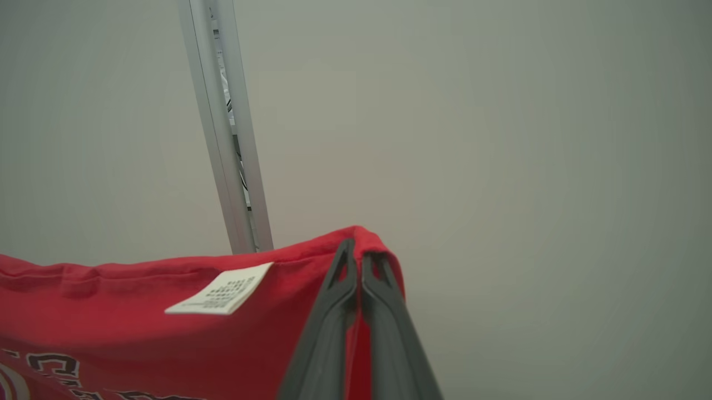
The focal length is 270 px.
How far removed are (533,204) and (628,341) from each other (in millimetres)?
279

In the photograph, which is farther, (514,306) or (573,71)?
(514,306)

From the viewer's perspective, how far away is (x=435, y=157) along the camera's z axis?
1.136 ft

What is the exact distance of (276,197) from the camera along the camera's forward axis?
1.281ft

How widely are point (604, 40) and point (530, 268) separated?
27.8 cm

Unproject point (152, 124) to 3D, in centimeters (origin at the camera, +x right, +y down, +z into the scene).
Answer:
(-28.8, -13.9, 38.6)

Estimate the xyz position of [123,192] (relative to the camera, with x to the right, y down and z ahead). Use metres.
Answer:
(-0.364, -0.046, 0.425)

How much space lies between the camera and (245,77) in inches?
13.84

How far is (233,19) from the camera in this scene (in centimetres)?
33.1

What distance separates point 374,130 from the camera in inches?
13.65

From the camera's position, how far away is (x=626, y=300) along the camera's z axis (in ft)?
1.214

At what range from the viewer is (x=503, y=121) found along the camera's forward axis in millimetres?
323

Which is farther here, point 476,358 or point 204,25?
point 476,358

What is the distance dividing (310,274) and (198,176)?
1.157ft

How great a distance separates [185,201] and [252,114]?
174 millimetres

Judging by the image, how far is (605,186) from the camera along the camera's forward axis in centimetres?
32.7

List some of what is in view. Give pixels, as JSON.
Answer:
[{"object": "white label", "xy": [219, 294]}]

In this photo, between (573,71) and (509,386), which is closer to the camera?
(573,71)
